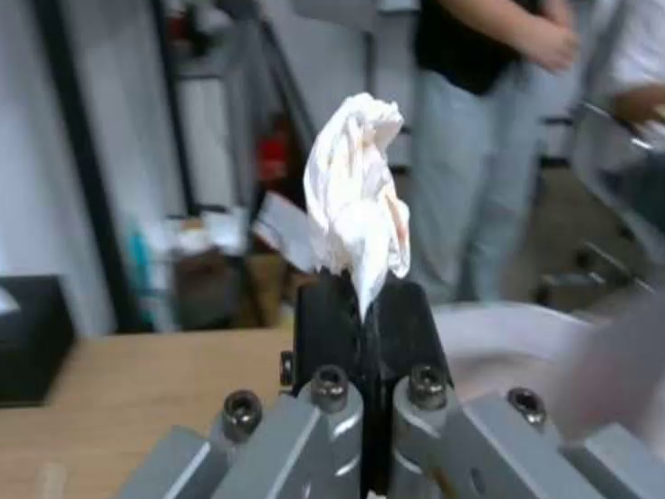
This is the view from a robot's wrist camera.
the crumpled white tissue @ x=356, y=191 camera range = 0.13 meters
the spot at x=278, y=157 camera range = 2.65 meters
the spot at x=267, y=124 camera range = 2.78 meters
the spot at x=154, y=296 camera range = 1.00 meters
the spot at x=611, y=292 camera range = 2.00 meters
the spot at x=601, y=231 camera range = 2.37 meters
